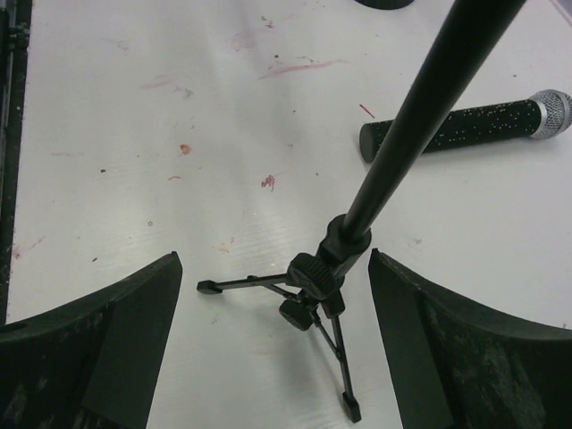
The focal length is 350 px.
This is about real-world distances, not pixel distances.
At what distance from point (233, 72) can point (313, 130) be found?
12.0 centimetres

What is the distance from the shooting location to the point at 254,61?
1.360 ft

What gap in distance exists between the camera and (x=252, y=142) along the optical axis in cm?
36.6

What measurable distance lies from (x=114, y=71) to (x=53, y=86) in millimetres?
66

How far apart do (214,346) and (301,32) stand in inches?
15.01

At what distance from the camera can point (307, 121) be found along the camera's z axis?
0.38 meters

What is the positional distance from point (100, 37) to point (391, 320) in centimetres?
46.5

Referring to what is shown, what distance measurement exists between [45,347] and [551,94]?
46.2 centimetres

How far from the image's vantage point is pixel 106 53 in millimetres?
404

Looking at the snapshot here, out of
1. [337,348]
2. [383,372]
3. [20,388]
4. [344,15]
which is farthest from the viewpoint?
[344,15]

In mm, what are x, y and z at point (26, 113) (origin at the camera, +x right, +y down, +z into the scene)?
(-273, -107, 360)

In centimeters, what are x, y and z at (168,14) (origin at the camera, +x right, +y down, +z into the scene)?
(-15.2, -25.5, 43.8)

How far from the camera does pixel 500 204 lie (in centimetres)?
35.6

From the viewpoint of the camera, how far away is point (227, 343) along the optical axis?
0.28 m

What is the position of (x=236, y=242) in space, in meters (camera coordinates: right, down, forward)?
(-0.047, 0.024, 0.318)

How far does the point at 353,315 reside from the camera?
0.30 meters

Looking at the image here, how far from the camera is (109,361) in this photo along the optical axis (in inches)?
3.54

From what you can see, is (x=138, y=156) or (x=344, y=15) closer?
(x=138, y=156)

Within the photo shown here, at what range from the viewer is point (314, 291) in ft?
0.52

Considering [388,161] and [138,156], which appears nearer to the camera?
[388,161]

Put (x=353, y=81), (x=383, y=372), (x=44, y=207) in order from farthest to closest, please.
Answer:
(x=353, y=81), (x=44, y=207), (x=383, y=372)

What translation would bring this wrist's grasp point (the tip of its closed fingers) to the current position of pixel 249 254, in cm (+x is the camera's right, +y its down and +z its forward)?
(-2.9, 1.4, 16.6)

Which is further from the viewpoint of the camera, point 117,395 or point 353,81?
point 353,81

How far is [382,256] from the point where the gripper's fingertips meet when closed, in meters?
0.04

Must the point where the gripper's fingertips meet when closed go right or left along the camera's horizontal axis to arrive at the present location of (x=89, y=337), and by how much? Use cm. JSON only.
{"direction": "left", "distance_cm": 4.0}

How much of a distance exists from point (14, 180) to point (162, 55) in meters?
0.21

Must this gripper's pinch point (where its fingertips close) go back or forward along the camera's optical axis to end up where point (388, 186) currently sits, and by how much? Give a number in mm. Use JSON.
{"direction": "back", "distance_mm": 45}
